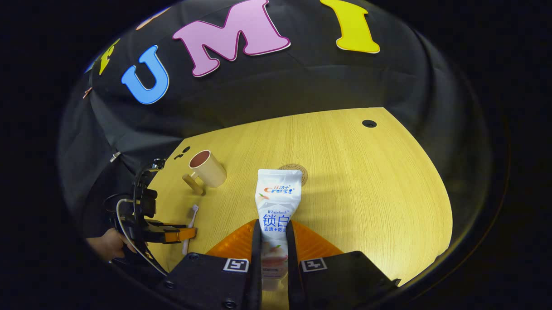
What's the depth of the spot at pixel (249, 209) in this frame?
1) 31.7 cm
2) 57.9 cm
1
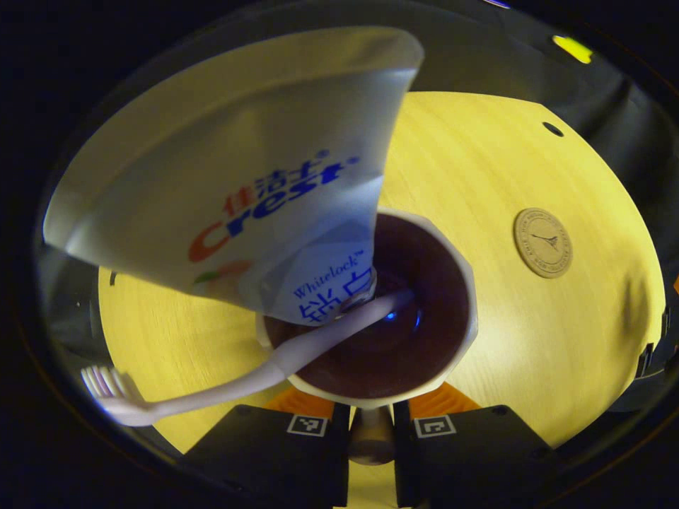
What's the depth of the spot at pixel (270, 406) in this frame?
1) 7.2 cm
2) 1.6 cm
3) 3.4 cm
1
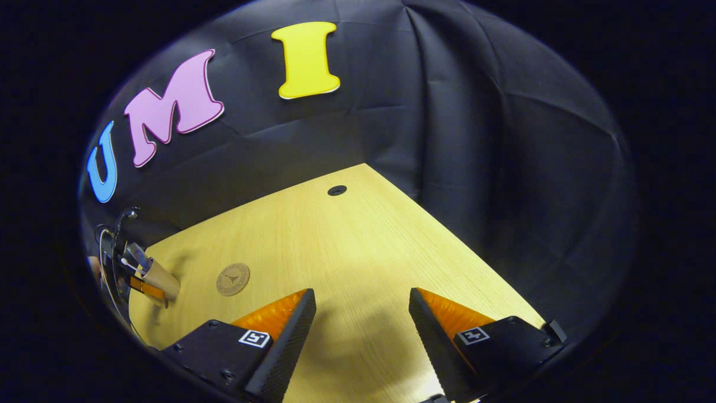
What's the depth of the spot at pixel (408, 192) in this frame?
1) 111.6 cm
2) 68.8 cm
2
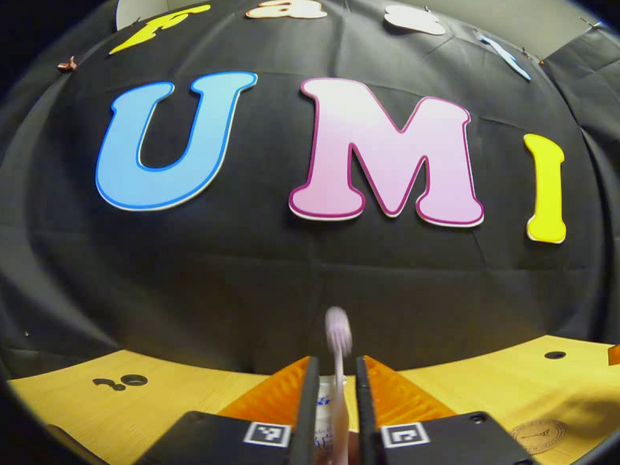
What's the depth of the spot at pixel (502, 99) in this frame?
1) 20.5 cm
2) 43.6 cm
2
